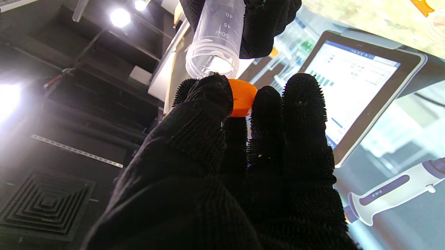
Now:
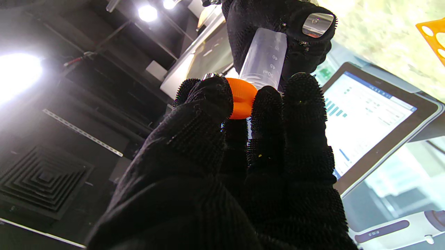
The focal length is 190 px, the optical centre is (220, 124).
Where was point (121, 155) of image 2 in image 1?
[121, 166]
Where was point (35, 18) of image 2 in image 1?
[4, 43]
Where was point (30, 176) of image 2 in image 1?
[31, 204]
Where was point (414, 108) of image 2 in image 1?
[398, 64]
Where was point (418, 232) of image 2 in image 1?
[419, 184]
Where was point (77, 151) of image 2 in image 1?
[75, 170]
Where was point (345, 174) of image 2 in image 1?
[340, 142]
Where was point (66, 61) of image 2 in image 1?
[45, 82]
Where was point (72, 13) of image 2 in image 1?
[42, 31]
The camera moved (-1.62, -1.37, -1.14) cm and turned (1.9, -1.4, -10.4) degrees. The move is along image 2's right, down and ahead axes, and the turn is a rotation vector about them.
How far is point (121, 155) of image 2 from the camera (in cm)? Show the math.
In image 1: (121, 166)
Lens distortion: small
Corrected for the turn = (121, 166) rotated by (-1.9, 1.4, 10.4) degrees = (120, 154)
Disparity in x = 120 - 121 = -1 px, too small to triangulate
Depth by eye ≈ 257.3 cm
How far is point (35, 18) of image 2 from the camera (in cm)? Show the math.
In image 1: (4, 43)
Lens distortion: too large to triangulate
Depth by eye ≈ 290.0 cm
